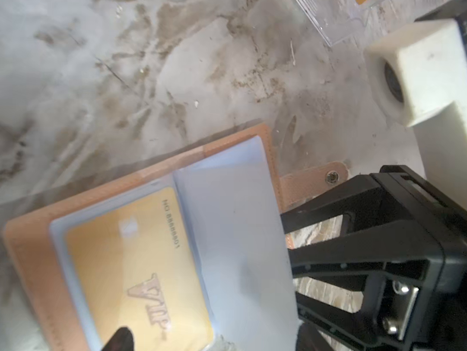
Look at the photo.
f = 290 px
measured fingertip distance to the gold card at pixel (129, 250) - 0.063 metres
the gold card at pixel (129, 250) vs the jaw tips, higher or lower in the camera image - higher
